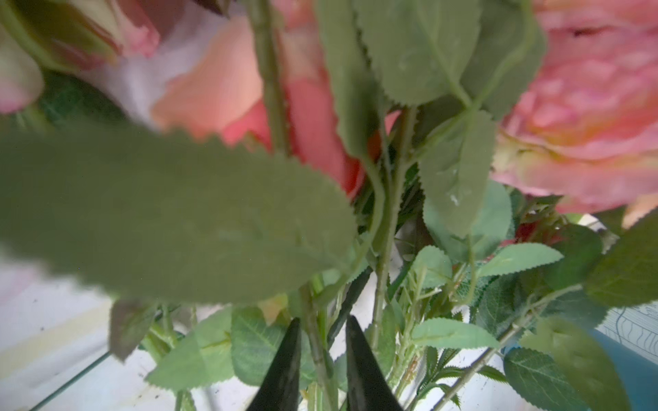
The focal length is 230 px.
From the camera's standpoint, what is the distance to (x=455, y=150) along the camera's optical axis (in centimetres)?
6.9

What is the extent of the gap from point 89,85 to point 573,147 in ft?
0.518

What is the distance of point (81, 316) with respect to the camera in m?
0.106

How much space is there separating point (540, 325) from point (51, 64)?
0.230 metres

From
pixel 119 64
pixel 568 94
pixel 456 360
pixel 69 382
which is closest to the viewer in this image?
pixel 568 94

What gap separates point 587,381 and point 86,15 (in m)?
0.239

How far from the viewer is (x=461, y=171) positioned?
2.88 inches

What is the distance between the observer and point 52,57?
6.4 centimetres

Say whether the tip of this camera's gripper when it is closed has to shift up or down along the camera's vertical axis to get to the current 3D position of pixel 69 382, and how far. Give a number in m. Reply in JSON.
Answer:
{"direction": "down", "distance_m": 0.032}

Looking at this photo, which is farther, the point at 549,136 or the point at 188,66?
the point at 188,66

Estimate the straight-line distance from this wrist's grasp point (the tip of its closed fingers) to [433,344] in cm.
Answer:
6.7

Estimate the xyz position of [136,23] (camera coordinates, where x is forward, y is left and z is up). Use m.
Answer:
(0.068, 0.055, 0.049)

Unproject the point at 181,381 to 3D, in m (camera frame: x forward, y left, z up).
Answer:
(0.085, 0.053, -0.063)

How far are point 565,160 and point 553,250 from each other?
0.061 meters

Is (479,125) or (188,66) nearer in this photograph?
(479,125)

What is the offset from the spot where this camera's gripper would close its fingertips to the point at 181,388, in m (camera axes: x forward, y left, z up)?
(-0.010, 0.053, -0.016)

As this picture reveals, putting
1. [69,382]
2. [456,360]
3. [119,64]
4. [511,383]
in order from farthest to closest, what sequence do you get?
[456,360] > [511,383] > [69,382] > [119,64]

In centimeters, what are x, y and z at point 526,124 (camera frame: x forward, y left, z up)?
(6.6, -5.8, 2.0)

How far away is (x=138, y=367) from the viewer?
0.398ft

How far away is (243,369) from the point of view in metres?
0.091

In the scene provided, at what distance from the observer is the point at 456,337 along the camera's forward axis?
0.119 m

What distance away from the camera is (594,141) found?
0.204 feet

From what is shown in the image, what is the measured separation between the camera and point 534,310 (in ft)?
0.436

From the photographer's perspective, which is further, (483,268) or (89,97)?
(483,268)

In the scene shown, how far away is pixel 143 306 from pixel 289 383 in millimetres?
59

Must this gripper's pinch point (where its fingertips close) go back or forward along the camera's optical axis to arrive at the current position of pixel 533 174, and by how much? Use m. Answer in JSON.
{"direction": "back", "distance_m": 0.025}
